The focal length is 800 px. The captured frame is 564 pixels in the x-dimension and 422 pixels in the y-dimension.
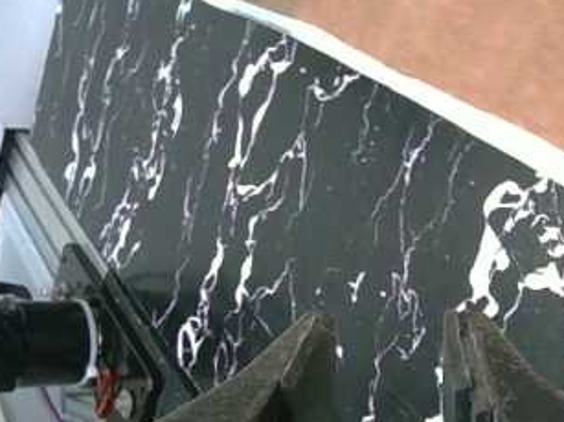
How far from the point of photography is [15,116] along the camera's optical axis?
2.789 feet

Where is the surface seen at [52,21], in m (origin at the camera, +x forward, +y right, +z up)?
(0.816, -0.213, 0.181)

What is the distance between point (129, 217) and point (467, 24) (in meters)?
0.350

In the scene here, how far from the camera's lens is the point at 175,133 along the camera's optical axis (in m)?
0.557

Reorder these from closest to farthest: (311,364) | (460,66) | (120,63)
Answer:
(311,364) < (460,66) < (120,63)

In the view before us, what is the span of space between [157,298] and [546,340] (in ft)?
1.089

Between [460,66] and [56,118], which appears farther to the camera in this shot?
[56,118]

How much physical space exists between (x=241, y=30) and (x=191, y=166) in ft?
0.316

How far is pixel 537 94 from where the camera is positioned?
291 millimetres

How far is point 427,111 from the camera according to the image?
0.353 meters

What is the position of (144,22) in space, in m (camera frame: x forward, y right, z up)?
(0.615, -0.097, 0.137)

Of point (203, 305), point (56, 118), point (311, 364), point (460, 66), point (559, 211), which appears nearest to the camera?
point (311, 364)

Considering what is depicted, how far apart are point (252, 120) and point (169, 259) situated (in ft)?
0.415

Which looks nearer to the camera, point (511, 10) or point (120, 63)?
point (511, 10)

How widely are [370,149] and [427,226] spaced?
0.184 feet

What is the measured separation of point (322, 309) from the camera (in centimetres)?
40.7

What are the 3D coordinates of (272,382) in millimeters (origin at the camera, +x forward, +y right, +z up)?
(105, -1, -22)

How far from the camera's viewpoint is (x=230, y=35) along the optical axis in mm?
506

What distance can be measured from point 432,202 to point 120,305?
1.084 ft

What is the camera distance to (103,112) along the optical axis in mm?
665

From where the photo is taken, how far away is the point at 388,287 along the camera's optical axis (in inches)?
14.42

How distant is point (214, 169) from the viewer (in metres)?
0.512
